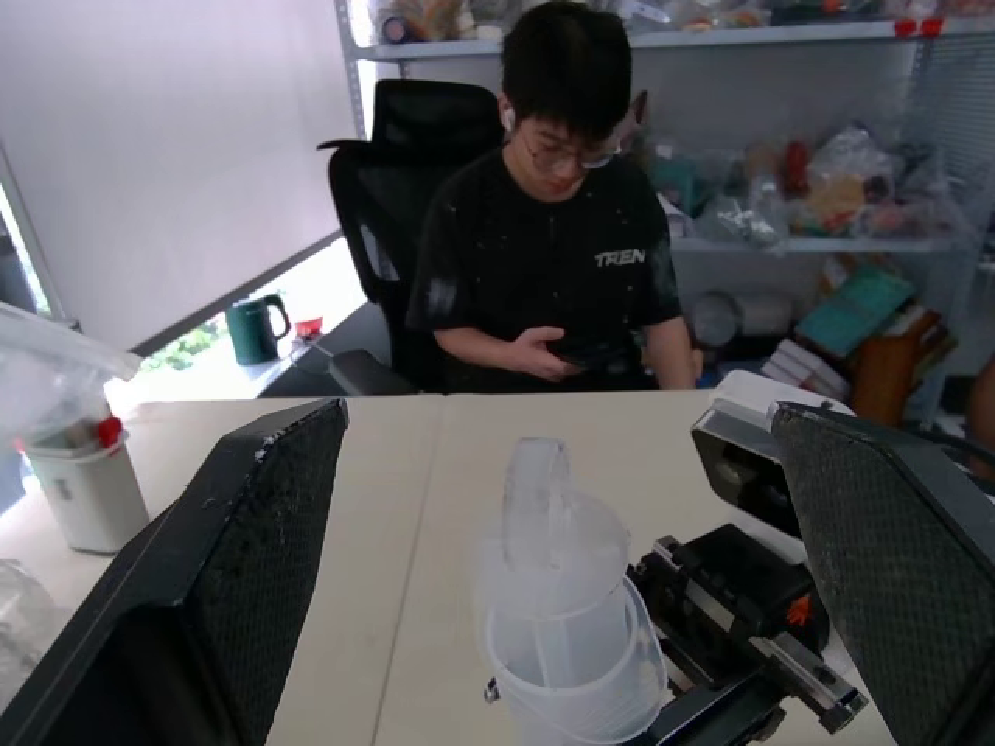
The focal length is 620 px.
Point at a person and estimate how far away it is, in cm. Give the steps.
Location: (552, 250)
Opposite edges: (424, 236), (652, 188)
Span in the image = sqrt((652 - 424)**2 + (236 - 188)**2) = 233 px
Physical span ~ 40.1 cm
Depth = focal length * physical span / span in the image = 620 * 40.1 / 233 = 106.7 cm
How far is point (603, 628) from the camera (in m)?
0.162
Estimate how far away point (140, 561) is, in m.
0.061
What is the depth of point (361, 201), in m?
1.185
